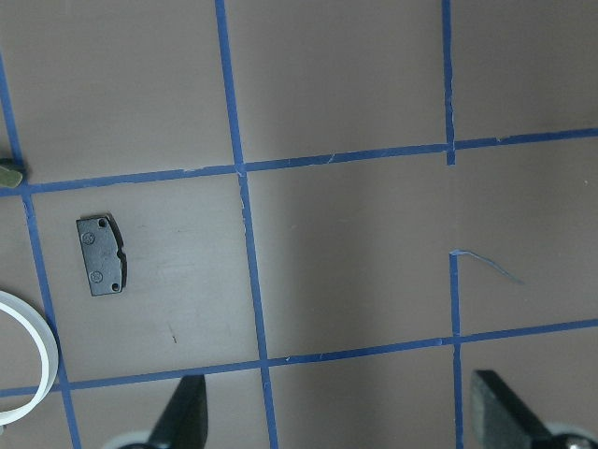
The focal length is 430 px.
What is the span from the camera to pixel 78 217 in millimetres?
490

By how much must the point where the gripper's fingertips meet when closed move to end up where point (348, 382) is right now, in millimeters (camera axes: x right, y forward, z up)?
(47, 385, -138)

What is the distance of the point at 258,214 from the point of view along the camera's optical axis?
50.2cm

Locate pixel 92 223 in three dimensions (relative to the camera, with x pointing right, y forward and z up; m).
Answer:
(-0.234, 0.484, 0.003)

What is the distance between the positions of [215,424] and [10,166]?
0.380m

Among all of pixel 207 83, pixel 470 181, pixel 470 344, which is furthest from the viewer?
pixel 470 344

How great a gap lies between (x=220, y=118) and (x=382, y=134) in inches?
7.21

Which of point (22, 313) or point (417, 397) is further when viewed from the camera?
point (417, 397)

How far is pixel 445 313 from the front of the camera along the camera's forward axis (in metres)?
0.537

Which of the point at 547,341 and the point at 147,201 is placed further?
the point at 547,341

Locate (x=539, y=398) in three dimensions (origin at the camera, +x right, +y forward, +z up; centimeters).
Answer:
(31.2, 56.5, -22.6)

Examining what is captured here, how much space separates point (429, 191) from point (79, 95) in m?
0.405

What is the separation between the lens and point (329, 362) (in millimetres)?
539

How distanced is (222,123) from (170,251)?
0.521ft

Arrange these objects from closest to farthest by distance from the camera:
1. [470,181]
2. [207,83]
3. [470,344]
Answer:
[207,83]
[470,181]
[470,344]

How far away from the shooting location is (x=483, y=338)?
545 millimetres

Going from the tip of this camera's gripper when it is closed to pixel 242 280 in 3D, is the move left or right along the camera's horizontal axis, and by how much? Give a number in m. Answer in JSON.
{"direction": "left", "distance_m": 0.082}

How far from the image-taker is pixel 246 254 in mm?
509

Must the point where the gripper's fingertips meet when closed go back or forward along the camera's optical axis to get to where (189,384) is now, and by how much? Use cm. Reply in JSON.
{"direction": "back", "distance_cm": 2.5}

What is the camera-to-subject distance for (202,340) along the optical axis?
52.4 centimetres

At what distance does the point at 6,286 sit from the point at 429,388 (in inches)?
20.69

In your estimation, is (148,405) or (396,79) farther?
(148,405)

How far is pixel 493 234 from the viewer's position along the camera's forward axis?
524 mm

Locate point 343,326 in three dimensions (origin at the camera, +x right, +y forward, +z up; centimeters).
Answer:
(5.1, 53.2, -12.4)

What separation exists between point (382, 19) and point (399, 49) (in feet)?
0.120

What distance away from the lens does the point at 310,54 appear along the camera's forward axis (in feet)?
1.561

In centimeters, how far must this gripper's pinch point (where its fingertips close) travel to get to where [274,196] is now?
35.4
